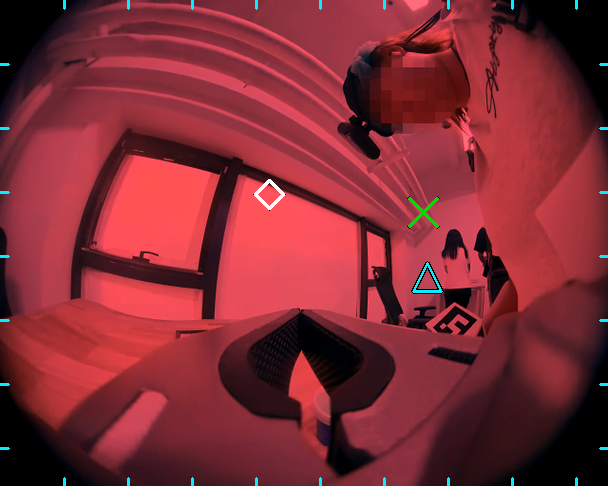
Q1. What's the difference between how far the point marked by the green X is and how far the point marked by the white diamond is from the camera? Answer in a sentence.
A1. The depth offset of the point marked by the green X relative to the point marked by the white diamond is 2.7 ft.

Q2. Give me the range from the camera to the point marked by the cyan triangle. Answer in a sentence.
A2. The camera is separated from the point marked by the cyan triangle by 7.4 ft.

